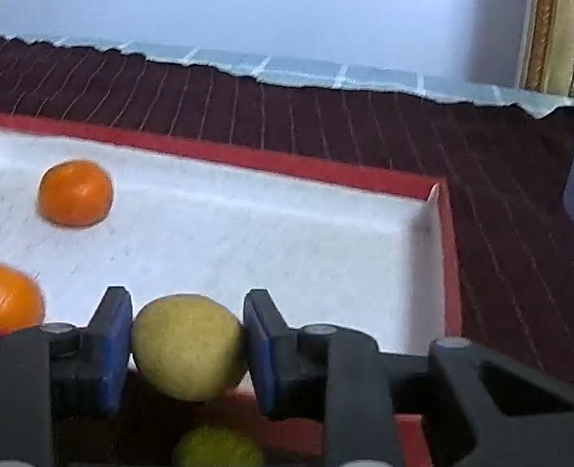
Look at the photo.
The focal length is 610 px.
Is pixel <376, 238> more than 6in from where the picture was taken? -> Yes
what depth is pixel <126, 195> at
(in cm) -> 37.6cm, roughly.
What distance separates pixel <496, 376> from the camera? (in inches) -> It's roughly 3.3in from the lens.
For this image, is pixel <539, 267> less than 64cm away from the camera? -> Yes
